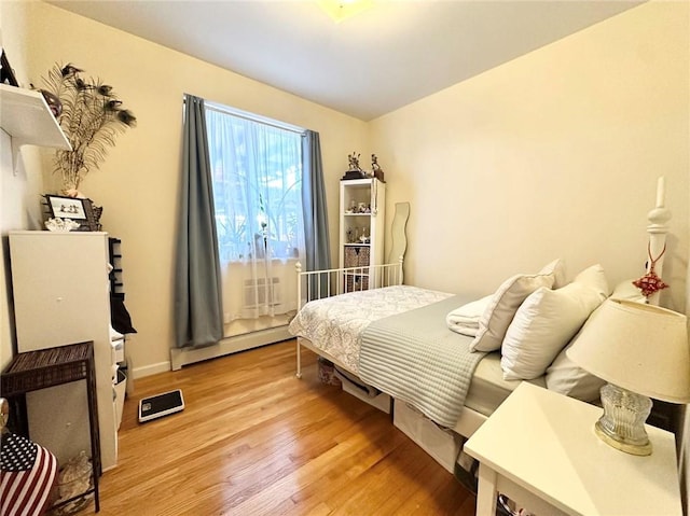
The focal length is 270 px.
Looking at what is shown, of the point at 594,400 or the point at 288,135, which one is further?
the point at 288,135

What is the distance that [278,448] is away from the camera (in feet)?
5.05

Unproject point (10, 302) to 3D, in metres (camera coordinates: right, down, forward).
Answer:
(-1.47, 0.19, 1.19)

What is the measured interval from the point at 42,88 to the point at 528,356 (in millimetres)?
3208

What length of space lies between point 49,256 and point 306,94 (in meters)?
2.64

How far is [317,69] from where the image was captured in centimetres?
248

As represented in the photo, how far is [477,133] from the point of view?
2.55 m

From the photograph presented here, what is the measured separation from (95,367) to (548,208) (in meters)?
3.11

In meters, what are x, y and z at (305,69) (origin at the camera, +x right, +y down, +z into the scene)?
(-0.36, -1.73, 2.49)

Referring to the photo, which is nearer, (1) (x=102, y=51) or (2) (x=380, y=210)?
(1) (x=102, y=51)

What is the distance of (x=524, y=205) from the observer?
228 centimetres

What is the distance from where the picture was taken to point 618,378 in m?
0.63

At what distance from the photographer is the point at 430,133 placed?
292 cm

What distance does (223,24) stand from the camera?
1.94 m

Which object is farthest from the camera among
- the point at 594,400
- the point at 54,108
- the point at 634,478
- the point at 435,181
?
the point at 435,181

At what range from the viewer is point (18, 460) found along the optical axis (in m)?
0.86

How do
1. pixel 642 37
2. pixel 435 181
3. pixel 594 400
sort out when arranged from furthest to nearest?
1. pixel 435 181
2. pixel 642 37
3. pixel 594 400

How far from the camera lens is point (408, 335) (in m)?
1.54

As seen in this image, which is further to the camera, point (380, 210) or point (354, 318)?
point (380, 210)

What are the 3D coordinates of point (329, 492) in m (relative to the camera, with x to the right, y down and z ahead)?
(-0.07, 1.10, 1.27)

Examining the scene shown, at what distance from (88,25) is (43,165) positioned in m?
1.06

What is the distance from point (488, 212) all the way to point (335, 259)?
6.07 ft

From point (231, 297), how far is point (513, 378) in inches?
96.6
